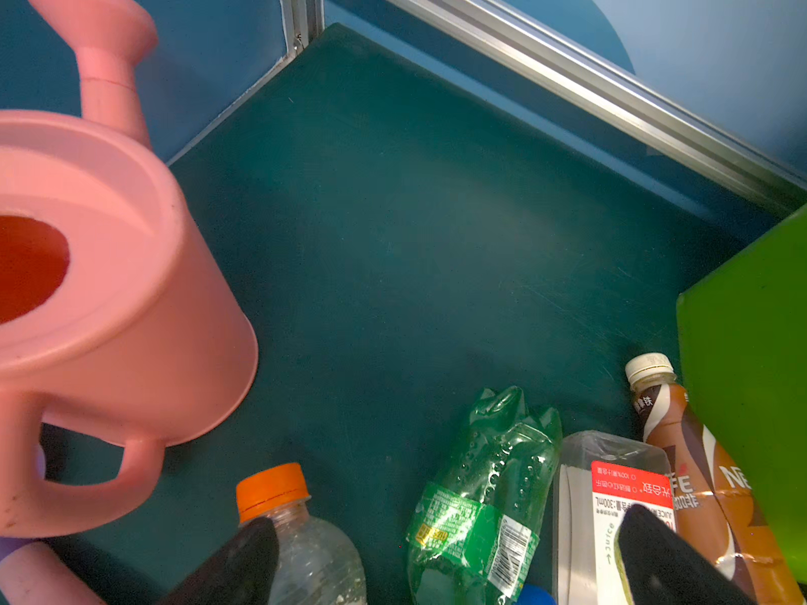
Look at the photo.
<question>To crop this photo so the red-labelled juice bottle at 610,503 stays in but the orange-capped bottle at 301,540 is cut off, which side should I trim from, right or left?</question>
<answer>left</answer>
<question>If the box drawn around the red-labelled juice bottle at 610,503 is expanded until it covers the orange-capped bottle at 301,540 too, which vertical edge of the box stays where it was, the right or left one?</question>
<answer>right</answer>
